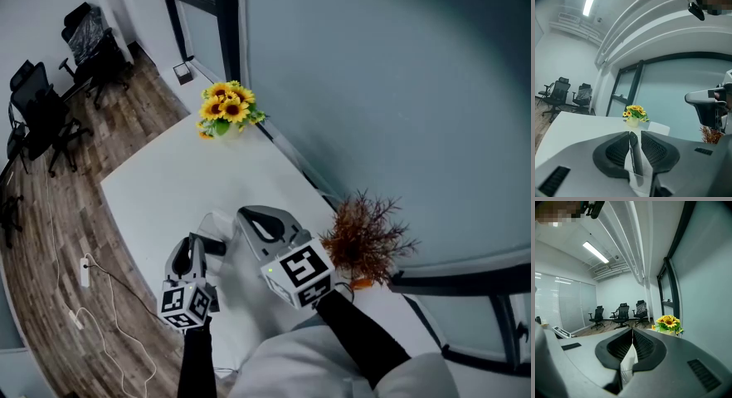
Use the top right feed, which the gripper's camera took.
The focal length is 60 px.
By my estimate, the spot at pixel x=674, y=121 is 64.1 centimetres from the camera.
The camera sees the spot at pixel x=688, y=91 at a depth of 58.2 centimetres.
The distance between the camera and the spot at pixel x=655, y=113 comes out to 84.8 centimetres.
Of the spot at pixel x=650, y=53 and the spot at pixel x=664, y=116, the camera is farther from the spot at pixel x=650, y=53.
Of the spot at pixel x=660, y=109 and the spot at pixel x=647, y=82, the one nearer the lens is the spot at pixel x=660, y=109.
